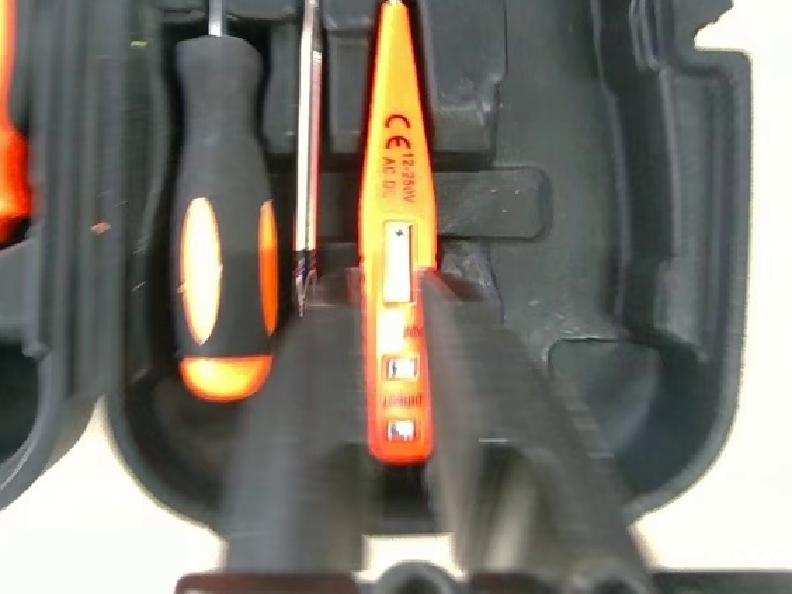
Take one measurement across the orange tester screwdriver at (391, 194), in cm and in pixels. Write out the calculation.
Physical size ≈ 1.5 cm
Edge pixels: (361, 194), (433, 194)
Apparent size = 433 - 361 = 72 px
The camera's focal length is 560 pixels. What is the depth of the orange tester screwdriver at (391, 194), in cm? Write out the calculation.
Distance = focal length * physical size / apparent size = 560 * 1.5 / 72 = 11.7 cm
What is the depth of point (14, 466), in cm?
11.8
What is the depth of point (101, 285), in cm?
12.1
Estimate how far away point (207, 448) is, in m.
0.134
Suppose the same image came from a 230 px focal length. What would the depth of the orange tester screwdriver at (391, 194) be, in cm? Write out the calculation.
Distance = focal length * physical size / apparent size = 230 * 1.5 / 72 = 4.8 cm
